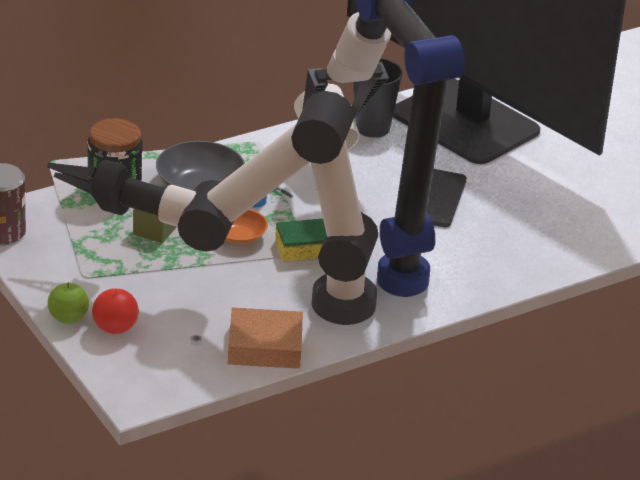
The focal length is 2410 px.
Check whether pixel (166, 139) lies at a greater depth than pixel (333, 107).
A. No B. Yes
B.
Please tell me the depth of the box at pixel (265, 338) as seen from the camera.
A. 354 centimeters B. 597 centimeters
A.
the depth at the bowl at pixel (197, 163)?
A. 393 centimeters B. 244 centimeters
A.
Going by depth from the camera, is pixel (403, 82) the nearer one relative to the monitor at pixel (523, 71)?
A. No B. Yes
A.
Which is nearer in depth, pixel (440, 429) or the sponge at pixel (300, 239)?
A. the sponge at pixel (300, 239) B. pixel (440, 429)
A.
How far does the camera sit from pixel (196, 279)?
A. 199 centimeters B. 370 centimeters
B.
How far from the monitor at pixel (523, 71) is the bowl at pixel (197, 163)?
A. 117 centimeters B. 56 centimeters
B.
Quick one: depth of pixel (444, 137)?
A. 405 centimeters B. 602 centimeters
A.
